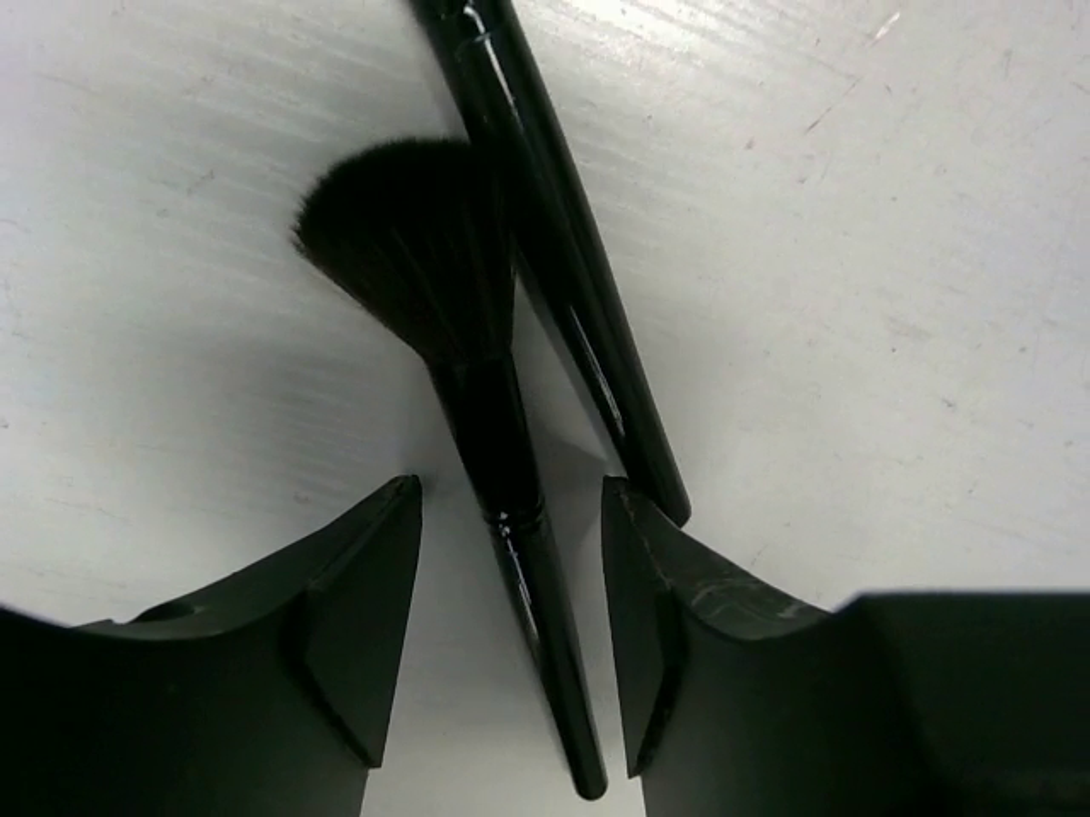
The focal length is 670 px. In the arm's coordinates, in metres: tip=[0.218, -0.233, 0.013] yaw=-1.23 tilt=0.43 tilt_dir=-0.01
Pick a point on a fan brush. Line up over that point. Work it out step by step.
Fan brush: at (460, 324)
Where the gripper would land: (508, 490)
Error right in the image ~ -0.010 m
Error up in the image ~ 0.045 m
Image right, in the arm's axes = (cos(yaw), sin(yaw)) = (cos(-1.23), sin(-1.23)) = (0.334, -0.942)
Image up, in the arm's axes = (-sin(yaw), cos(yaw)) = (0.942, 0.334)
Move = error right * image right + error up * image up = -0.010 * (0.334, -0.942) + 0.045 * (0.942, 0.334) = (0.039, 0.024) m
Goal = tip + move = (0.218, -0.233) + (0.039, 0.024) = (0.257, -0.209) m
Distance to move = sqrt(0.039**2 + 0.024**2) = 0.046 m
Lined up to begin with (within 0.02 m)? 0.046 >= 0.02, so no
